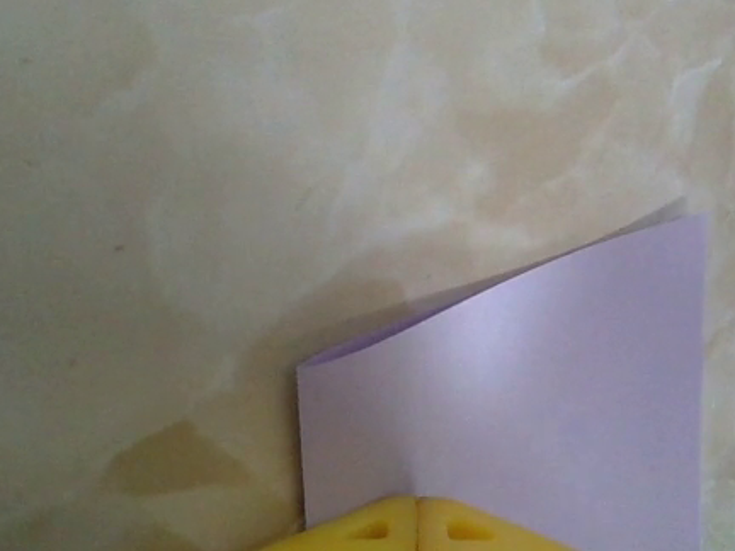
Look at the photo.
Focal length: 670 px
the spot at pixel column 330, row 325 z-depth:
78 mm
the spot at pixel column 630, row 116–the spot at pixel column 17, row 322 distance:
97 mm
depth of the spot at pixel column 506, row 412:
102 mm
larger camera distance the spot at pixel column 630, row 116 or the spot at pixel column 334, row 124:
the spot at pixel column 630, row 116
